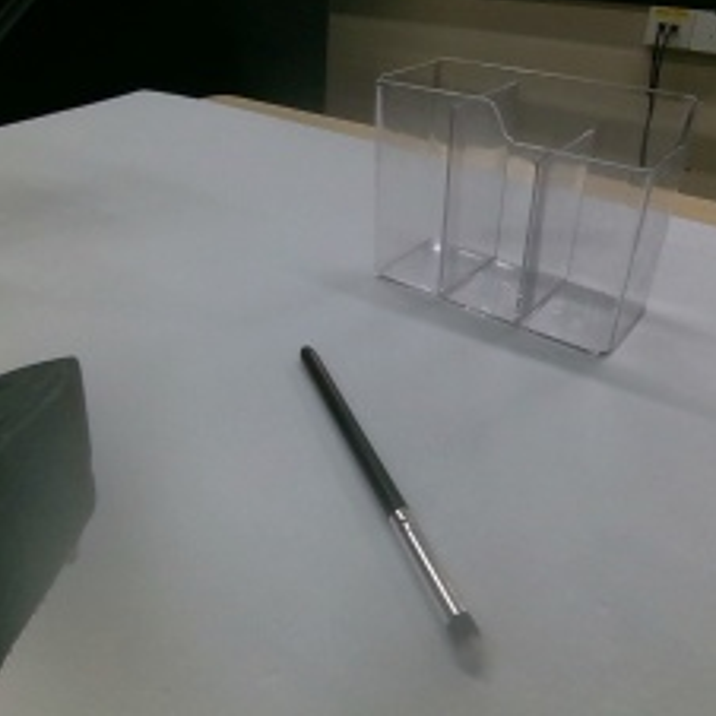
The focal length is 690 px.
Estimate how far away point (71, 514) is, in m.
0.078
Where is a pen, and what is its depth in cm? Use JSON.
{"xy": [457, 619], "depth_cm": 18.6}
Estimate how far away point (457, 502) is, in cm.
22.8
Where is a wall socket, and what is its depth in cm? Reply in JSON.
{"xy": [708, 33], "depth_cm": 126.7}
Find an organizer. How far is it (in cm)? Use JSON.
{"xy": [530, 159], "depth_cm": 27.7}
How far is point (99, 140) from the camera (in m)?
0.554
